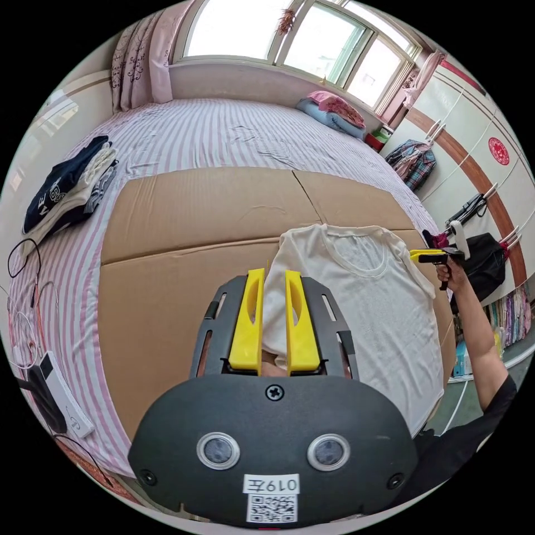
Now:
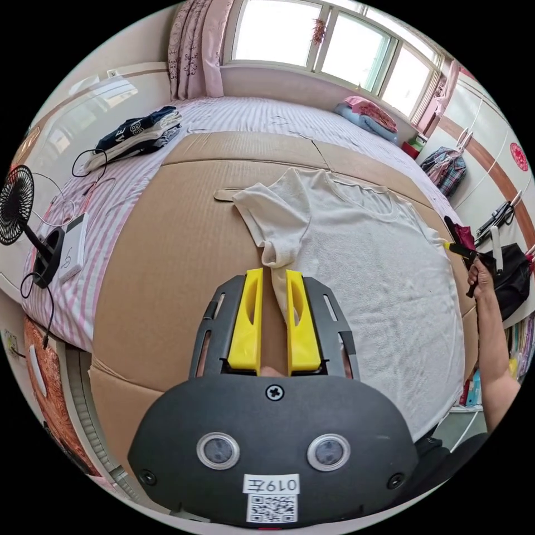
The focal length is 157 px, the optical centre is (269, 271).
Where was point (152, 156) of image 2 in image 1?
[88, 232]
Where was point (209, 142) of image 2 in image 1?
[157, 201]
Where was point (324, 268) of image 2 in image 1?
hidden
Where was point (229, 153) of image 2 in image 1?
[192, 231]
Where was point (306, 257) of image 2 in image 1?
hidden
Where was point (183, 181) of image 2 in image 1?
[146, 312]
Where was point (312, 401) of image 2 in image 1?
on the gripper
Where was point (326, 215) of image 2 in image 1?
hidden
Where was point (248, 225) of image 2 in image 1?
hidden
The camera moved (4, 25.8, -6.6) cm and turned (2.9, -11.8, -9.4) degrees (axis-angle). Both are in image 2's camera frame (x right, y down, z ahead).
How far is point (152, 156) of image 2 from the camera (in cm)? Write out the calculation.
In image 1: (88, 232)
Lens distortion: too large to triangulate
Depth ~ 36.8 cm
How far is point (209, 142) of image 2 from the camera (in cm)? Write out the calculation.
In image 1: (157, 201)
Lens distortion: too large to triangulate
Depth ~ 39.9 cm
